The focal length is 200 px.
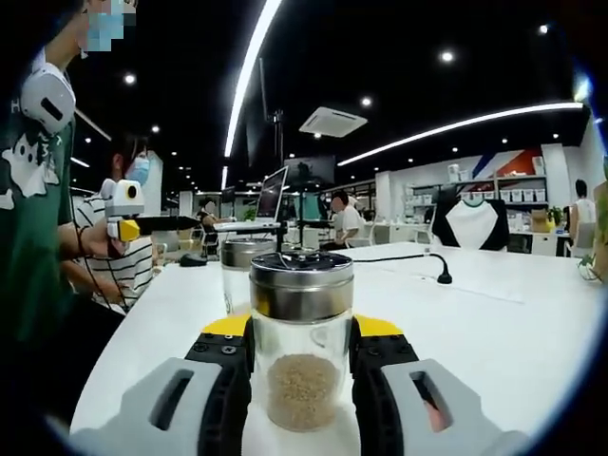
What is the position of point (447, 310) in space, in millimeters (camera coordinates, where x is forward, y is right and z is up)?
(231, 226, -129)

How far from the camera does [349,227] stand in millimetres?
2437

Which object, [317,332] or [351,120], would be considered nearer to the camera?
[317,332]

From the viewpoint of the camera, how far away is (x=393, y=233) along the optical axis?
328.9 cm

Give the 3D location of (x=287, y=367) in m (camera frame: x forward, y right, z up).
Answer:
(0.082, -0.007, -0.069)

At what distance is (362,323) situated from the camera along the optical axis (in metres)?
0.091

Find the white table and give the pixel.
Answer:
[494, 342]

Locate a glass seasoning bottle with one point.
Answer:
(301, 366)

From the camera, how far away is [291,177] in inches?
83.76

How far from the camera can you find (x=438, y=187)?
302.0 cm

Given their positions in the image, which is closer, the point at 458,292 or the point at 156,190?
the point at 458,292

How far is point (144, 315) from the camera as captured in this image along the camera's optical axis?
0.212 m

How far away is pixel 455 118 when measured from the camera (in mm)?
2595

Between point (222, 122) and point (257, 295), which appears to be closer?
point (257, 295)

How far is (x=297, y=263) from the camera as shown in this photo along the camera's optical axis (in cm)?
9.0

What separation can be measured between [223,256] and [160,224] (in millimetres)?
234

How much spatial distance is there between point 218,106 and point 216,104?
0.058 m

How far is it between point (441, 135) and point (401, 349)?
17.116ft

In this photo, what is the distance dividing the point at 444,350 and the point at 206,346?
0.742 ft
